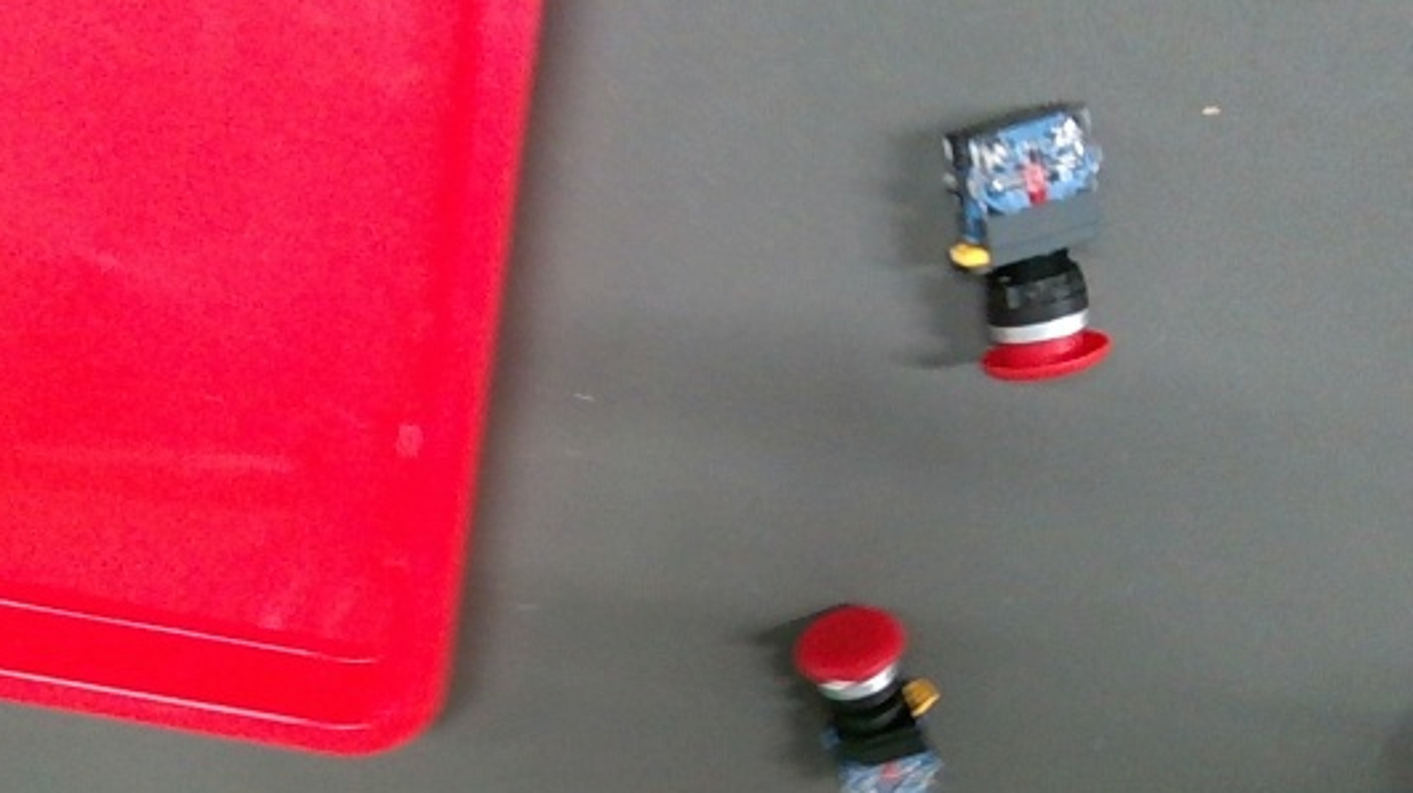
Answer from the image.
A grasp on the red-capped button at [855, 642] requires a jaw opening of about 37 mm.
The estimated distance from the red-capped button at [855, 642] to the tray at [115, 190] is 293 mm.
